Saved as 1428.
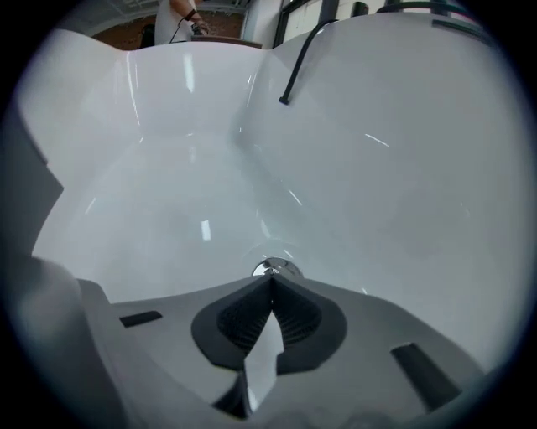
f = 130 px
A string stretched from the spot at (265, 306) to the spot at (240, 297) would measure 0.035 metres.
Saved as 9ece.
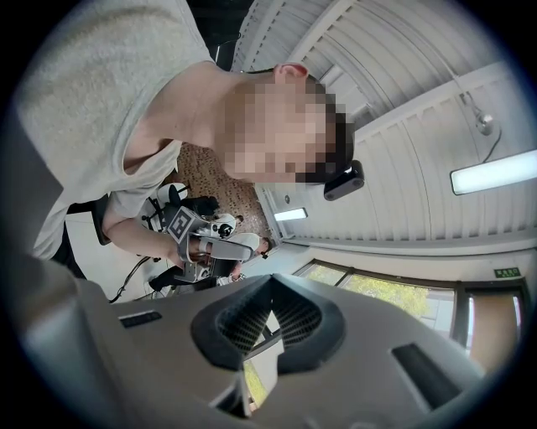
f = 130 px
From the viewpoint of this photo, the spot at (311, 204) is 2.513 metres away.
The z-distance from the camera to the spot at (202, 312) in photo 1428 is 0.050 metres.
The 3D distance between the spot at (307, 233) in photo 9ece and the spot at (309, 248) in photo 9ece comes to 0.411 metres.
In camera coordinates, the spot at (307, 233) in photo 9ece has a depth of 2.977 metres.
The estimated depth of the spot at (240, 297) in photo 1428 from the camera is 0.066 metres.
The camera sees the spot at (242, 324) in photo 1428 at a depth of 0.066 metres.
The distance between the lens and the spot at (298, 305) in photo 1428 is 0.070 metres.
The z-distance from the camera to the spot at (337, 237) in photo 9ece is 2.201 metres.
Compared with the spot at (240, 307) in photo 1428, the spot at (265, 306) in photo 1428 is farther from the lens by 0.023 metres.
